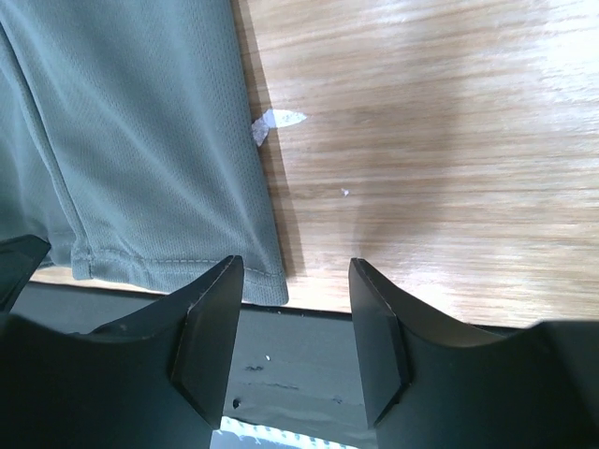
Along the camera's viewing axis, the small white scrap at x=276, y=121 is 134 mm out.
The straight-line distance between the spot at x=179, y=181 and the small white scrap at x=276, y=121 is 59 mm.
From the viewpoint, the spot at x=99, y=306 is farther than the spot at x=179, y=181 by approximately 80 mm.
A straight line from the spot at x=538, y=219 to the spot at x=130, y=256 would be 197 mm long.
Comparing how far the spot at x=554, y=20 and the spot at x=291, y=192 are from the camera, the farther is the spot at x=291, y=192.
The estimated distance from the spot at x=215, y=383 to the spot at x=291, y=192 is 75 mm.
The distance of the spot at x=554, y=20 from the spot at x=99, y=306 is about 274 mm.
